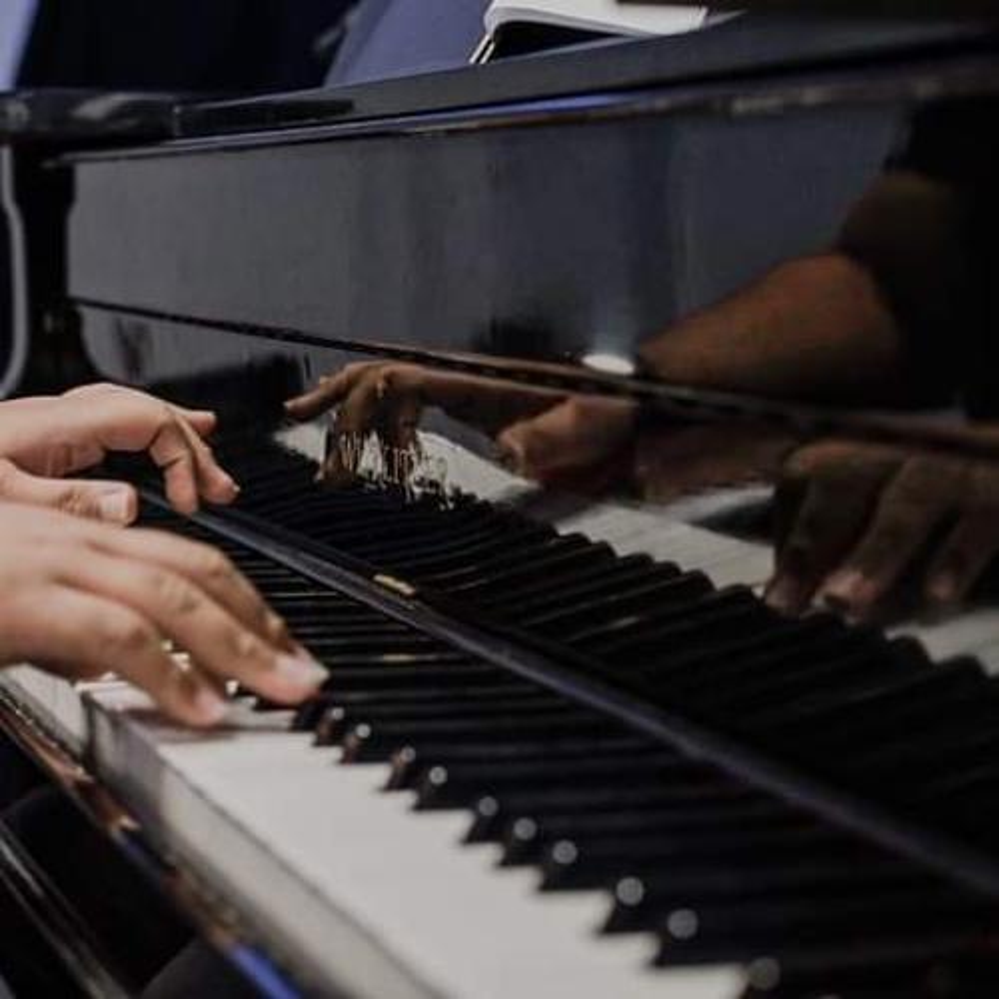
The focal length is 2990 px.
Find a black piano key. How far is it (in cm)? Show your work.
Position in the image: (812, 922)
Endpoints: (664, 938), (988, 906)
Span in pixels = √((988 - 664)² + (938 - 906)²) = 326 px
Physical span ≈ 8.0 cm
Distance = focal length × physical span / span in pixels = 2990 × 8.0 / 326 = 73.4 cm
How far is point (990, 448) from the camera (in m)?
0.751
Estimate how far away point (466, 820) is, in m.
0.824
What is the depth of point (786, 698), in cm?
84.3
